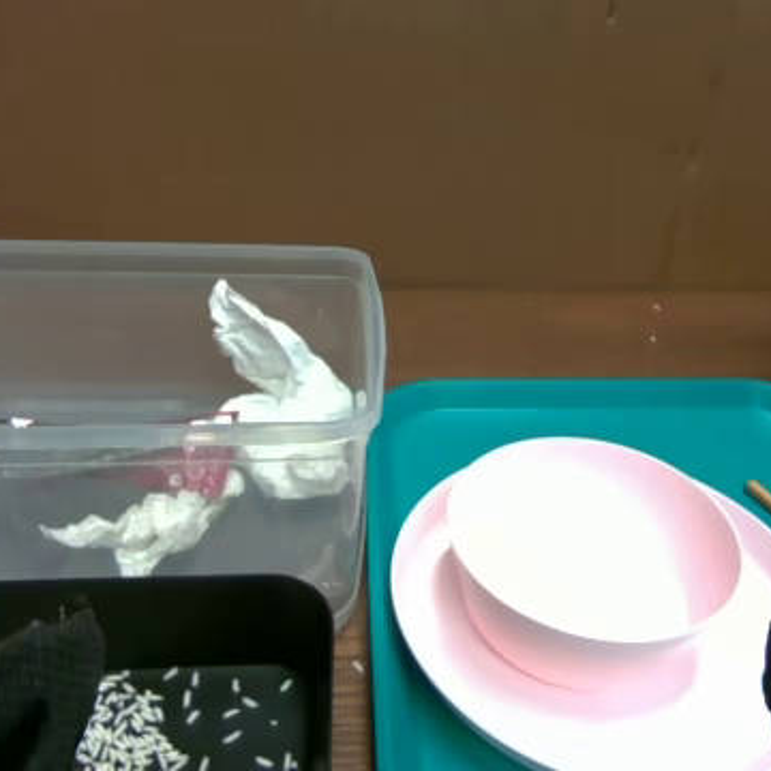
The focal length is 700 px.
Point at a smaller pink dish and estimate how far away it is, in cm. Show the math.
Location: (594, 542)
Endpoints: (484, 455), (678, 649)
Span in pixels = sqrt((678 - 484)^2 + (649 - 455)^2) = 274 px
Physical span: about 11.3 cm
Depth = focal length * physical span / span in pixels = 700 * 11.3 / 274 = 28.9 cm
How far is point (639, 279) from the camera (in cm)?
64.7
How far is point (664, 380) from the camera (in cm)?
46.9
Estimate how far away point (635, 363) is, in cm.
53.1
